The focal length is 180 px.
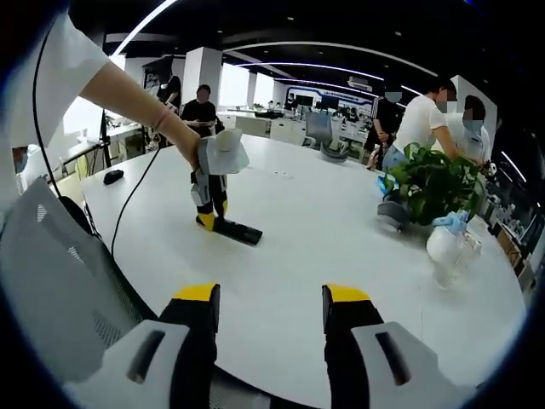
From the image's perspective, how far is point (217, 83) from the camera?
163.92 inches

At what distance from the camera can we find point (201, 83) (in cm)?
375.0

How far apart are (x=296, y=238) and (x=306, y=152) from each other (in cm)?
78.1

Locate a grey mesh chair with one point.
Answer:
[51, 256]

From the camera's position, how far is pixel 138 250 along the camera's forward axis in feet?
0.911

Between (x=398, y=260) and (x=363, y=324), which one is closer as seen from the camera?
(x=363, y=324)

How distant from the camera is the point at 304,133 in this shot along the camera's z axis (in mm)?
2727

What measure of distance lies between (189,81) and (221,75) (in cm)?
116.4

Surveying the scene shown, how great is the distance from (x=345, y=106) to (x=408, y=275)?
232.61 inches

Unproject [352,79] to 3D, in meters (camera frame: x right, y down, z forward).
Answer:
(2.666, -4.078, 4.364)

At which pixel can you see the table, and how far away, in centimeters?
(306, 256), 33.7 centimeters

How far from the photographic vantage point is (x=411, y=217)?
39.7 centimetres

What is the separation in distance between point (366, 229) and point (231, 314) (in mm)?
392

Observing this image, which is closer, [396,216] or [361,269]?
[361,269]

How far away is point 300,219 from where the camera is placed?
44.2 cm

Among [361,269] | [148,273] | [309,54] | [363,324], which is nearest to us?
[363,324]

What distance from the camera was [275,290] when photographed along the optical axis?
0.265 meters

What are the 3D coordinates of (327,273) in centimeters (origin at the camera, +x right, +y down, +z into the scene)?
(10.4, 12.7, 30.4)

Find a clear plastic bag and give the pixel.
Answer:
[451, 243]

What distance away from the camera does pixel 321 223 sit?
1.432 ft

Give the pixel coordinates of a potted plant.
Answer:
[430, 183]
